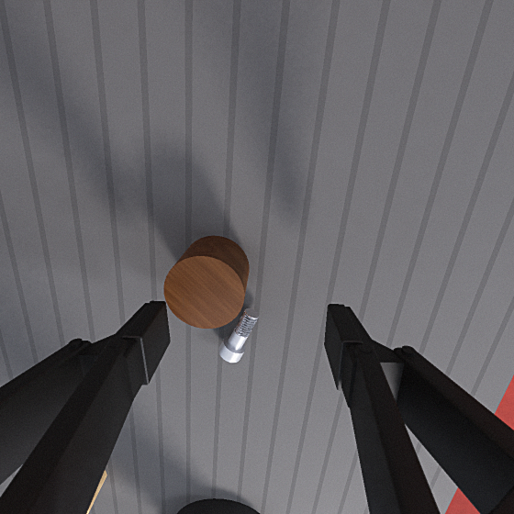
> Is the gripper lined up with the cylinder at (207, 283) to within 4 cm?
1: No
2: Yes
2
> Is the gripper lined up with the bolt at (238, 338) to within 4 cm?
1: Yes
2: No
1
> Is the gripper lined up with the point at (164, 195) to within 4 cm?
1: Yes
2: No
2
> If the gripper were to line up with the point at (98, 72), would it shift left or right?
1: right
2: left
2
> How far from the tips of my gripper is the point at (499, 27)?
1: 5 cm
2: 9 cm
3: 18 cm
3
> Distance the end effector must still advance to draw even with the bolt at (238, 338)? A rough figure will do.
3 cm
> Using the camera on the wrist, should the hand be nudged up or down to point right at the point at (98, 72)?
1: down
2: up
2
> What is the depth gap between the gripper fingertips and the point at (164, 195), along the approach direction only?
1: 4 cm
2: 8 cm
1
